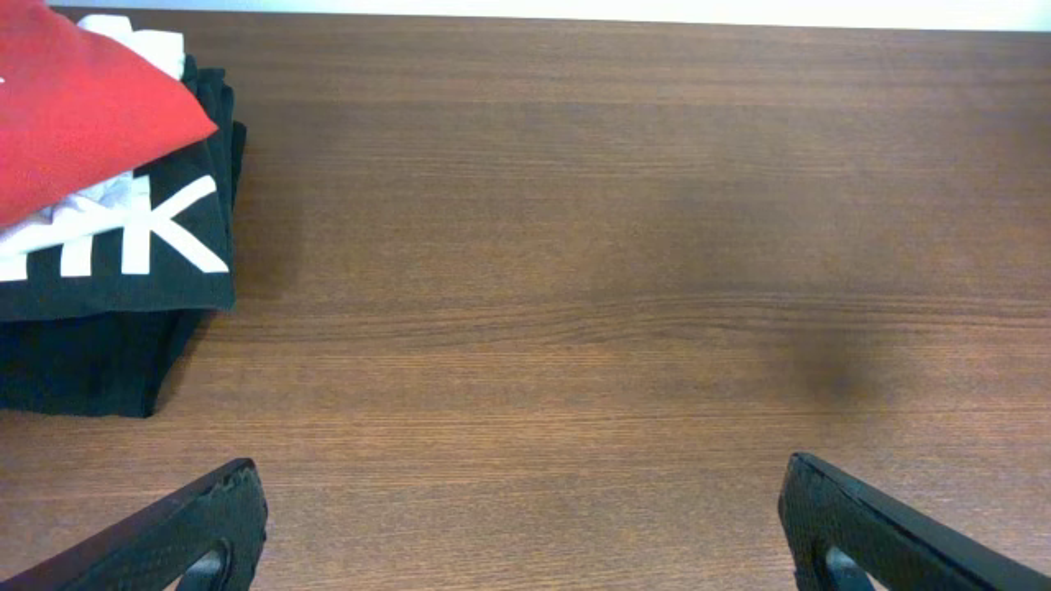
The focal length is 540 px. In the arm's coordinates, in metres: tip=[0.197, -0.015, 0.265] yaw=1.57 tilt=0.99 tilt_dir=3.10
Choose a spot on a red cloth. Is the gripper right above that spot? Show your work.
Red cloth: pixel (100, 114)
Going straight down, the gripper lands at: (495, 574)
Error right in the picture ≈ -0.259 m
Error up in the picture ≈ 0.245 m
Picture right, in the arm's axes = (cos(yaw), sin(yaw)) = (cos(1.57), sin(1.57)) = (0.001, 1.000)
Picture up, in the arm's axes = (-sin(yaw), cos(yaw)) = (-1.000, 0.001)
Move = error right × picture right + error up × picture up = -0.259 × (0.001, 1.000) + 0.245 × (-1.000, 0.001) = (-0.245, -0.259) m
Target = tip + move = (0.197, -0.015) + (-0.245, -0.259) = (-0.048, -0.274) m
Length of the move = √((-0.245)² + (-0.259)²) = 0.357 m
Lined up (within 0.02 m)? 0.357 ≥ 0.02, so no
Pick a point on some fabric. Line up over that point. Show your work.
Fabric: pixel (148, 268)
Going straight down, the gripper lands at: (495, 574)
Error right in the picture ≈ -0.231 m
Error up in the picture ≈ 0.167 m
Picture right, in the arm's axes = (cos(yaw), sin(yaw)) = (cos(1.57), sin(1.57)) = (0.001, 1.000)
Picture up, in the arm's axes = (-sin(yaw), cos(yaw)) = (-1.000, 0.001)
Move = error right × picture right + error up × picture up = -0.231 × (0.001, 1.000) + 0.167 × (-1.000, 0.001) = (-0.167, -0.231) m
Target = tip + move = (0.197, -0.015) + (-0.167, -0.231) = (0.030, -0.246) m
Length of the move = √((-0.167)² + (-0.231)²) = 0.285 m
Already lined up (within 0.02 m)? 0.285 ≥ 0.02, so no
